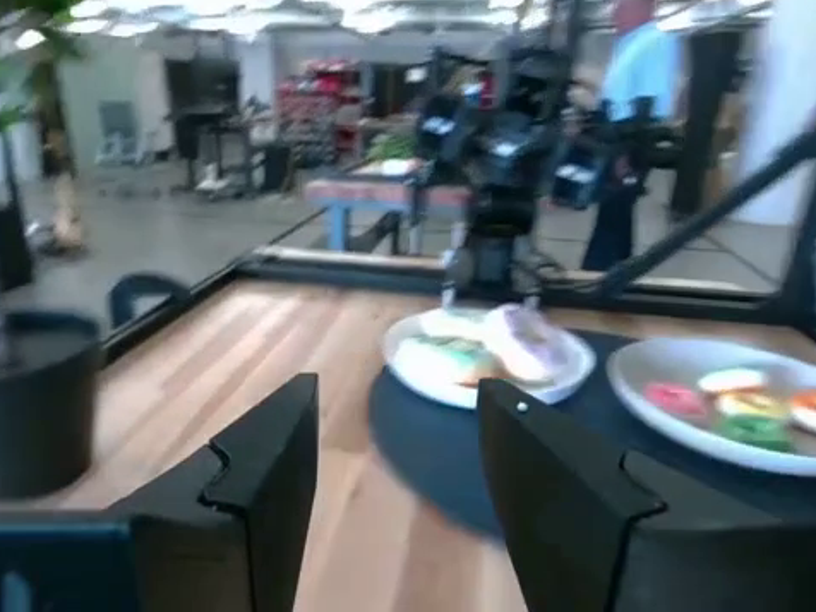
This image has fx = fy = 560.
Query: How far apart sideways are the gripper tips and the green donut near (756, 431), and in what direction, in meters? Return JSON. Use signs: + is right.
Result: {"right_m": 0.289}
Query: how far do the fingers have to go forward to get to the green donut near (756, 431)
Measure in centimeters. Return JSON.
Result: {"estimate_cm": 26.3}
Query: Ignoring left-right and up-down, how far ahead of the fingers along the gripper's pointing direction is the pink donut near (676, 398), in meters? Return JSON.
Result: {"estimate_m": 0.315}
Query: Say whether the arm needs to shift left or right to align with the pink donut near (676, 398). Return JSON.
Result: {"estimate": "right"}
